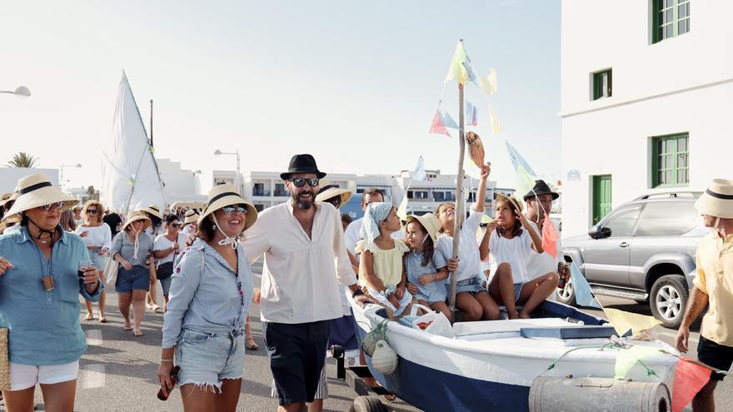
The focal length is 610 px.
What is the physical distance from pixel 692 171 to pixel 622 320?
513 inches

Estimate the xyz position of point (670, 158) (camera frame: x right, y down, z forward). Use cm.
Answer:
(791, -123, 1584)

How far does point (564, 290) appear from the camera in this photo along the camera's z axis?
431 inches

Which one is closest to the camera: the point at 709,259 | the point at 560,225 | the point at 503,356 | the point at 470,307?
the point at 503,356

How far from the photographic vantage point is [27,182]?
12.3ft

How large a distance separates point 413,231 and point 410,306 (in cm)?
71

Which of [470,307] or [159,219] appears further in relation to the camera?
[159,219]

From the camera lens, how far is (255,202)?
75.4m

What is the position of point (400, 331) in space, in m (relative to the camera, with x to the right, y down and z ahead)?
(0.23, 0.84, 4.09)

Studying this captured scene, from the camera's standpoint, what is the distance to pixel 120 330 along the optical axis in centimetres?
891

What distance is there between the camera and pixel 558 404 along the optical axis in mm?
3107

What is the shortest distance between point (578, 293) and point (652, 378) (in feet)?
6.19

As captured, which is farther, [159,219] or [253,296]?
[159,219]

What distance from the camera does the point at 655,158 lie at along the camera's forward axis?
53.2 feet

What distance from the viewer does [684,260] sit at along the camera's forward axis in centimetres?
863

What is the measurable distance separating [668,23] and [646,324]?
14.5 meters

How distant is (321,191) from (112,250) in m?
3.53

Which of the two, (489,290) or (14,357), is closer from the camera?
(14,357)

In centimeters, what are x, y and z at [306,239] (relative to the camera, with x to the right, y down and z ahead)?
(-40, 22, 409)

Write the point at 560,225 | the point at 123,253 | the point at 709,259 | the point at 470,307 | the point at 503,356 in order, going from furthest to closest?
1. the point at 560,225
2. the point at 123,253
3. the point at 470,307
4. the point at 709,259
5. the point at 503,356

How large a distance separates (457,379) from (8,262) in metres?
2.68

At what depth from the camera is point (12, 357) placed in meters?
3.48

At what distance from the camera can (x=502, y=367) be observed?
3.45 metres
